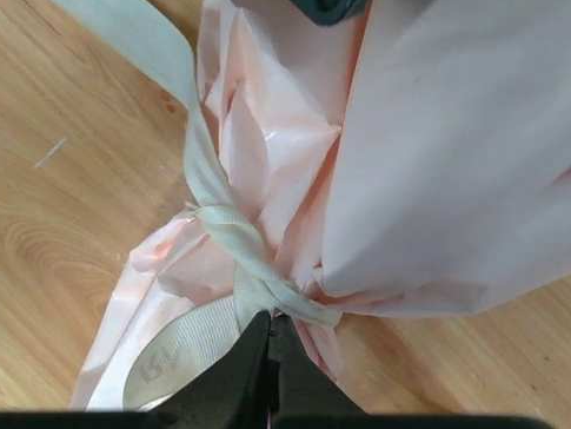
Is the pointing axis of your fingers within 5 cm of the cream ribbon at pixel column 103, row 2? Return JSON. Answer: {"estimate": false}
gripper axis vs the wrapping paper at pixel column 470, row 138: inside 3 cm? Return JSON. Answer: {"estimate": false}
